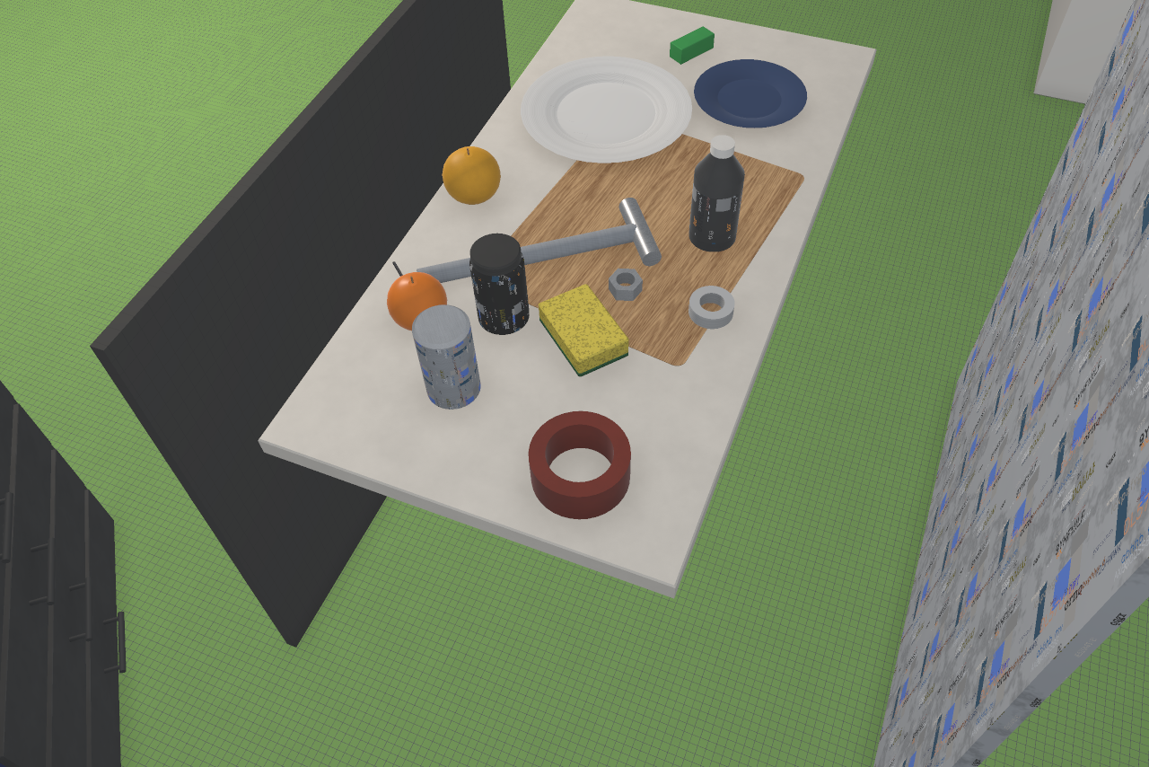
Along the camera's viewing axis, the nut at (627, 278) is 4.2 ft out.
The estimated depth of the jar at (499, 284) from the camera is 3.8 ft.
Of the can at (447, 356) and the spot at (225, 762), the one in front from the camera's view is the can at (447, 356).
The photo places the spot at (741, 495) at a depth of 6.4 ft.
Between the spot at (617, 293) and the spot at (1056, 78), the one that lies farther from the camera is the spot at (1056, 78).
